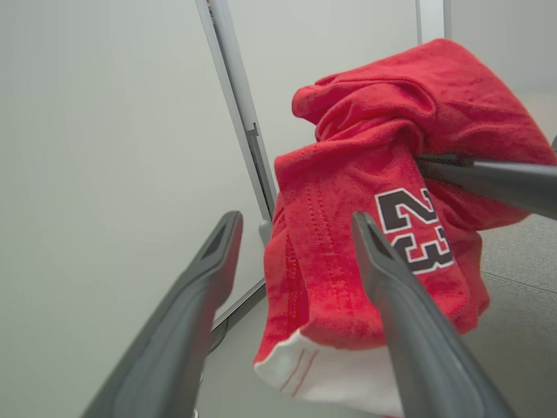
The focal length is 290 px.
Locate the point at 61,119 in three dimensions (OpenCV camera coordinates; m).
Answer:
(-0.356, -0.147, 0.481)

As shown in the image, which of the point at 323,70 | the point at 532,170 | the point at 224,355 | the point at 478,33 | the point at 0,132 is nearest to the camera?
the point at 532,170

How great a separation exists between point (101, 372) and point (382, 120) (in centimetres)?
71.4

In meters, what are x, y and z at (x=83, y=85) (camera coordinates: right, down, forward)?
(-0.329, -0.209, 0.493)

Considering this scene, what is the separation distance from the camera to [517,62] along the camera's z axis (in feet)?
3.302

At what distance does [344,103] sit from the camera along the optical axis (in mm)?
126

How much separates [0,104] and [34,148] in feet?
0.241

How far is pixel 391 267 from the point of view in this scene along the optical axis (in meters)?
0.076

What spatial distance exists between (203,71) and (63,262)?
0.459m

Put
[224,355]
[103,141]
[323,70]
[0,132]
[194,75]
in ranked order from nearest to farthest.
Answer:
[0,132], [103,141], [194,75], [224,355], [323,70]

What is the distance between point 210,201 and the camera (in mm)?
695

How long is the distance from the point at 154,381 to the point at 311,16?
3.165 feet

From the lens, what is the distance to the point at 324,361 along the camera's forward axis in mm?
97

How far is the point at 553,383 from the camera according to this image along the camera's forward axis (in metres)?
0.282

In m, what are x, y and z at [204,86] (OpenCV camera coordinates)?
(-0.163, -0.272, 0.634)

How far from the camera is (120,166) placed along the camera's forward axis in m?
0.553

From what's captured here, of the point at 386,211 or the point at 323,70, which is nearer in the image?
the point at 386,211

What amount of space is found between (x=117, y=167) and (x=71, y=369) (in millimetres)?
388

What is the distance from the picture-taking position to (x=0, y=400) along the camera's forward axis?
19.04 inches

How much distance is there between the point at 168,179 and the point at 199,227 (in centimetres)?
13.5

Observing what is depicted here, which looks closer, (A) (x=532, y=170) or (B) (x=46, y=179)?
(A) (x=532, y=170)

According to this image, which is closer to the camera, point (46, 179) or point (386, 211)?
point (386, 211)

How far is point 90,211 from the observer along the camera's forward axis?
53.3cm
